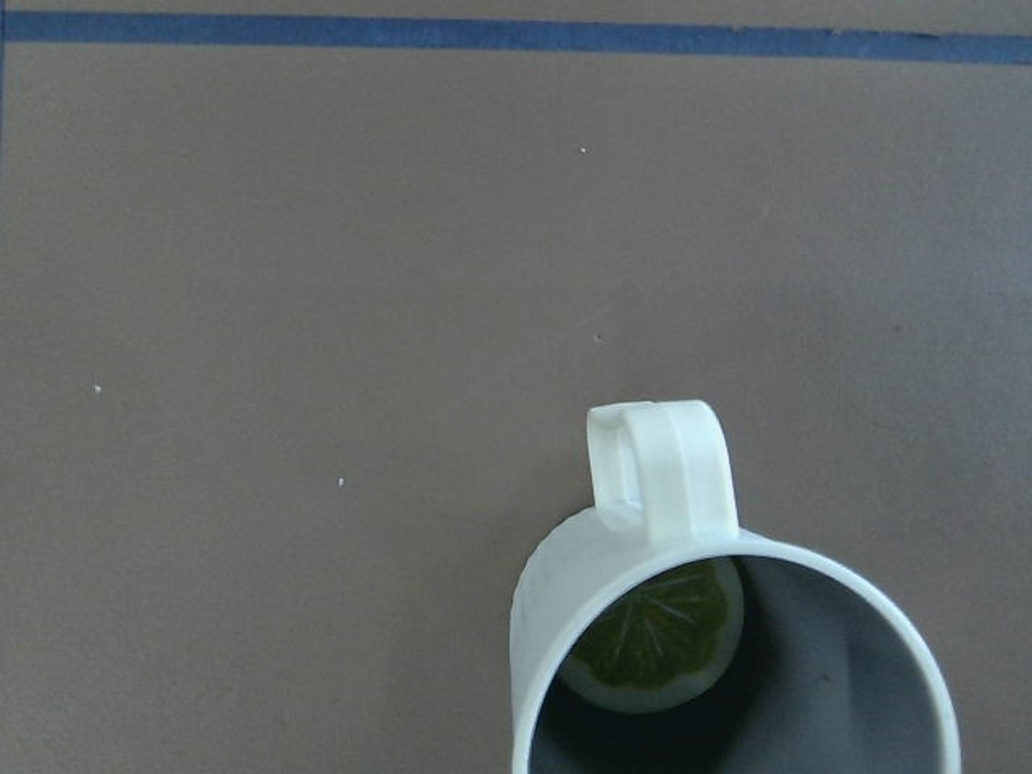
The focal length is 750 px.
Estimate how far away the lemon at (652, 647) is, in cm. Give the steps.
Real span ≈ 5.8 cm
Endpoints: (571, 688), (743, 602)
Span in pixels = √((743 - 571)² + (688 - 602)²) = 192 px
Depth = focal length × real span / span in pixels = 750 × 5.8 / 192 = 22.7 cm
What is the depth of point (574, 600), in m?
0.16
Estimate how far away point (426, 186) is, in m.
0.23
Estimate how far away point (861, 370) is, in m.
0.24
